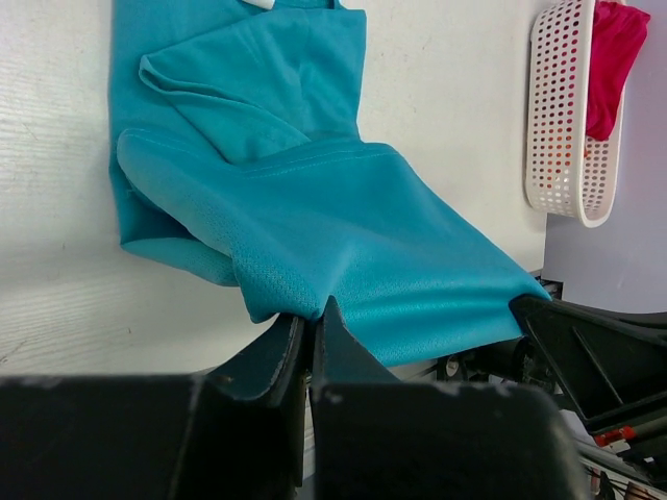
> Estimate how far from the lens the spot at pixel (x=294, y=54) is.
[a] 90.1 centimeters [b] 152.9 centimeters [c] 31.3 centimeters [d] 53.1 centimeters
c
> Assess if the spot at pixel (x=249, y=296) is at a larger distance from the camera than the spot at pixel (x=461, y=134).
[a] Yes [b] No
b
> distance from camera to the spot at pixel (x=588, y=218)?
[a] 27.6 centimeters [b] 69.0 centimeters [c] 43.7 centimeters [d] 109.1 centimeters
b
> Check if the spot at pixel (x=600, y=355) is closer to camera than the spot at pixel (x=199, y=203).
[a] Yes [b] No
b
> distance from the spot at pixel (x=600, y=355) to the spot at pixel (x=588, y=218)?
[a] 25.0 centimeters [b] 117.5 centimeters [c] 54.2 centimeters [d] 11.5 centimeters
c
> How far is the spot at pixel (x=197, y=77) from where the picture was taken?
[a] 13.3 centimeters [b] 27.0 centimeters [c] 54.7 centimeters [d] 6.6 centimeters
b
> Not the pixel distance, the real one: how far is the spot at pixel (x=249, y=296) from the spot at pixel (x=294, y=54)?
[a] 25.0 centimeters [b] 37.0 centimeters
a
